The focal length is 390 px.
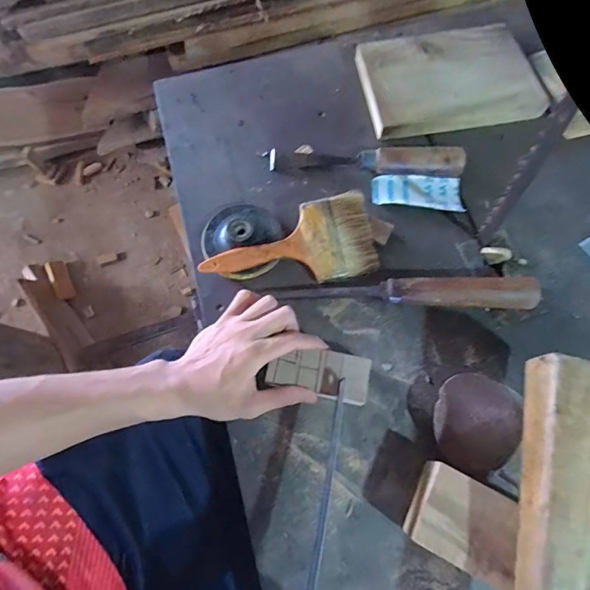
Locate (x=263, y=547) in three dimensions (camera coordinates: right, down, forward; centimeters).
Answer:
(-2.9, 22.7, 35.4)

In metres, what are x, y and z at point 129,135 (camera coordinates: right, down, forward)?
(-0.529, -0.510, 1.262)

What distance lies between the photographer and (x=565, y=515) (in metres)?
0.284

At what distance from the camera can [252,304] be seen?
15.35 inches

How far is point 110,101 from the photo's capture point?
4.004ft

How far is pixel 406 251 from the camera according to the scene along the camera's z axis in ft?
1.463

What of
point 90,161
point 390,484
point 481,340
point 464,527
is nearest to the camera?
point 464,527

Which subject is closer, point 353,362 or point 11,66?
point 353,362

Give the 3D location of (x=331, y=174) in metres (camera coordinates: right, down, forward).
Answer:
(0.044, -0.146, 0.477)

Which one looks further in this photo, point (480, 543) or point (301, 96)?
point (301, 96)

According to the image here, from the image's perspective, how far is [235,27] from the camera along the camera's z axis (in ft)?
3.740

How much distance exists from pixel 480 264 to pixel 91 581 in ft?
1.572

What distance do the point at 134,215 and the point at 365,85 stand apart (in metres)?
0.999

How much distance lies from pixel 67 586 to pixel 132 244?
3.486ft

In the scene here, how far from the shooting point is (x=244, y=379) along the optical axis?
353mm

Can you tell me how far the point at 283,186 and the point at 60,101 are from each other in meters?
1.227

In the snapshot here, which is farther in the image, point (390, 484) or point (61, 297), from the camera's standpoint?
point (61, 297)

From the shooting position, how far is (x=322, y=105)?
516 mm

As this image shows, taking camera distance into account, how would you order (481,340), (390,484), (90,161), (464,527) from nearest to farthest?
(464,527) → (390,484) → (481,340) → (90,161)

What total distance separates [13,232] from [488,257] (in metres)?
1.343

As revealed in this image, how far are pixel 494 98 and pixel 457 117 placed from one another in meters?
0.054

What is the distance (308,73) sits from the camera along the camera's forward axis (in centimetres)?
53.6

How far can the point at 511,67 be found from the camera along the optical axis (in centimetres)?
49.9
